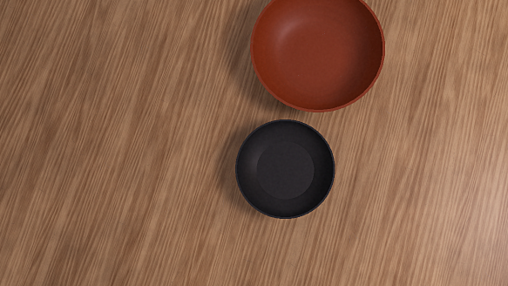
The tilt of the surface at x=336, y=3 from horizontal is 51°.
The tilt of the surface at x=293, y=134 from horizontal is 38°.
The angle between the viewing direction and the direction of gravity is 10°.
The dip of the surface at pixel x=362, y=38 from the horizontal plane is 41°.
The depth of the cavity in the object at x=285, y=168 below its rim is 2 cm.
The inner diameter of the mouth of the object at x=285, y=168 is 11 cm.
